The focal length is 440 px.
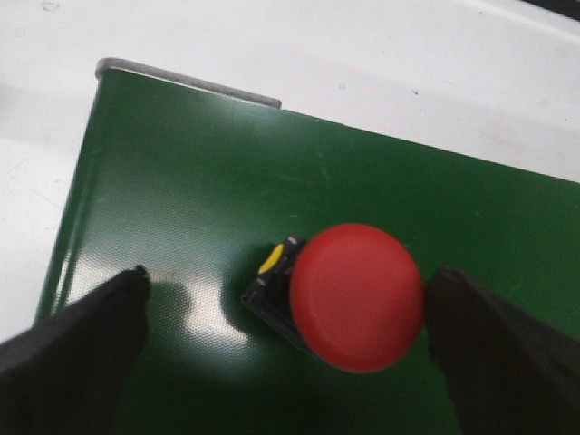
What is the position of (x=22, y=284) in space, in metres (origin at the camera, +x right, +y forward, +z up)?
(-0.134, 0.224, -0.043)

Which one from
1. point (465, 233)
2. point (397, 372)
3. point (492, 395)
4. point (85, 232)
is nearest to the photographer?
point (492, 395)

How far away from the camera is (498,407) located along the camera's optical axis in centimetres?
8.3

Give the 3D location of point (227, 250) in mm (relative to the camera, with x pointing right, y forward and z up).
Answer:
(-27, 186, -22)

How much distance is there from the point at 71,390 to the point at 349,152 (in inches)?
6.18

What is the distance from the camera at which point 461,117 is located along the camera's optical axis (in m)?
0.32

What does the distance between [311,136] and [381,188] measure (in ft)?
0.14

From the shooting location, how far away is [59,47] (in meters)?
0.25

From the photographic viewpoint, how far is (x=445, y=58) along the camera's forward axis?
1.066 ft

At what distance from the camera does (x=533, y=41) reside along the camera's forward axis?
35.2cm

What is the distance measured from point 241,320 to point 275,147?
0.08m

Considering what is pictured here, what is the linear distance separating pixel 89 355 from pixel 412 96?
276 mm

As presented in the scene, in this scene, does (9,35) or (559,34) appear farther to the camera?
(559,34)

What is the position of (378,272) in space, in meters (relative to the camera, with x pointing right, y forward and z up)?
(0.024, 0.123, -0.021)

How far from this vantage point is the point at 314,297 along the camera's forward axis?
4.63 inches

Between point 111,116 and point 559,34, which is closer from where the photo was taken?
point 111,116

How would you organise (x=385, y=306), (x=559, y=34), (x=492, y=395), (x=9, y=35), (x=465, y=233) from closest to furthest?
1. (x=492, y=395)
2. (x=385, y=306)
3. (x=465, y=233)
4. (x=9, y=35)
5. (x=559, y=34)

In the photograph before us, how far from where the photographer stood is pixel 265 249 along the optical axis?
0.19 metres

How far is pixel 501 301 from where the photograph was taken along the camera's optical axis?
0.09 m

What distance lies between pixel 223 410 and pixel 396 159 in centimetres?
13.4

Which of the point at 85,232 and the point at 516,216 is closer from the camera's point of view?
the point at 85,232

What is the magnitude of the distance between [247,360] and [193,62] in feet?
0.59

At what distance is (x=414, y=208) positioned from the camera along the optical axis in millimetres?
213
